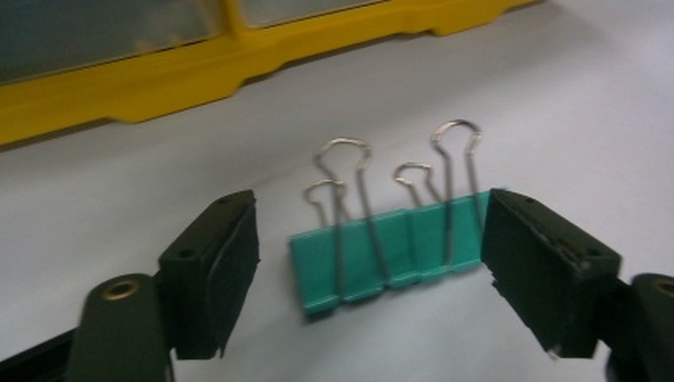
* **depth of the spot at pixel (234, 250) (mm):** 77
* **greater camera distance (the spot at pixel (302, 59), the spot at pixel (72, 193)):** spot at pixel (302, 59)
* **depth at the spot at pixel (30, 210) (mm):** 130
* **farther from lens, the spot at pixel (226, 69) or the spot at pixel (369, 249):** spot at pixel (226, 69)
* **range to the spot at pixel (209, 260) (mm):** 66
